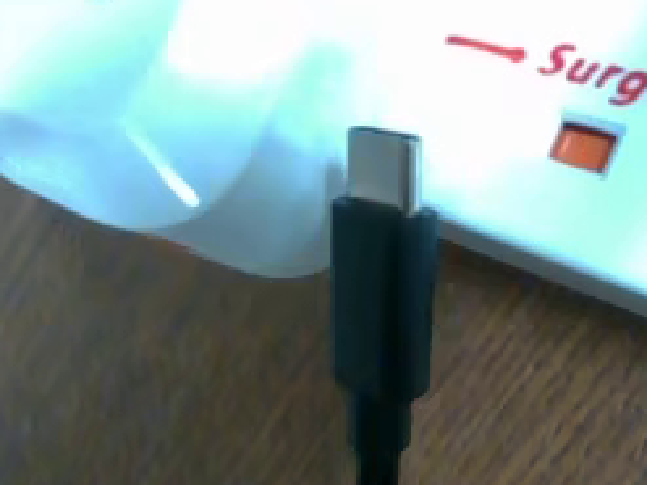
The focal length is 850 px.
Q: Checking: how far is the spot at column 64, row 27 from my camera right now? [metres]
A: 0.090
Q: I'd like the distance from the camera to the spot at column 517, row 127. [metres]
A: 0.100
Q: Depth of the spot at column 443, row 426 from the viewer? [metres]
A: 0.123
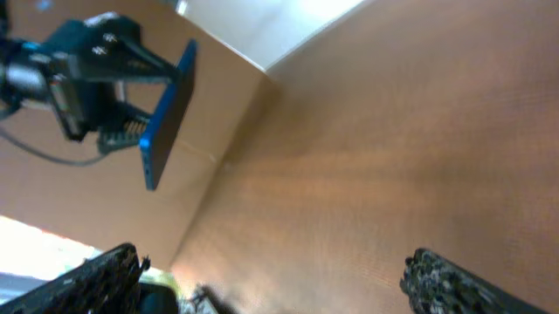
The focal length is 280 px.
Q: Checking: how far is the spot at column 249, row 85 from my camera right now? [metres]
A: 1.079
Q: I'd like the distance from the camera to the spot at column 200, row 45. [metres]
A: 1.010
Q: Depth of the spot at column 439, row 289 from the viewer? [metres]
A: 0.079
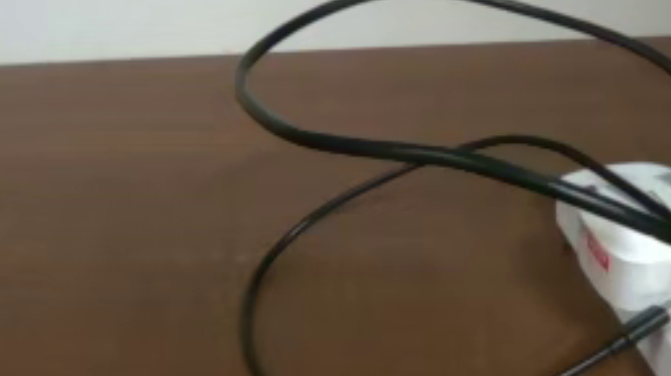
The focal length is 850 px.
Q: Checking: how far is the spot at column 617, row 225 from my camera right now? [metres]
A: 0.319
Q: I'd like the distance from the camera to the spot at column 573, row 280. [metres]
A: 0.380
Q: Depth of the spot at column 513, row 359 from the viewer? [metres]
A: 0.343
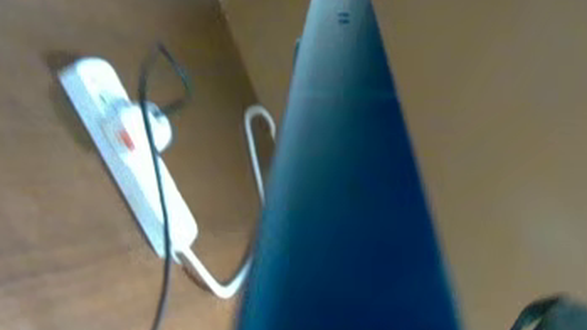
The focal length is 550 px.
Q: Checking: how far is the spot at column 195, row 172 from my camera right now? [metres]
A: 0.711
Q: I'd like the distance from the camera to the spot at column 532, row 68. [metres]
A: 0.839
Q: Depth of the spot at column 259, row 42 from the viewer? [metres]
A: 1.019
